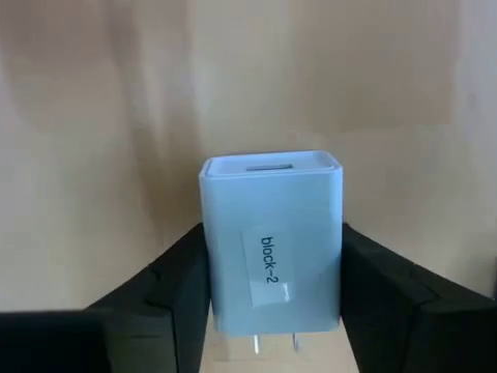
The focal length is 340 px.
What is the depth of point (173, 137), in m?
0.110
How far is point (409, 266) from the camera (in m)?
0.075
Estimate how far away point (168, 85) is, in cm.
10.5
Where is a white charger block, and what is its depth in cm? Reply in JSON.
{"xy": [272, 192], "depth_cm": 8.4}
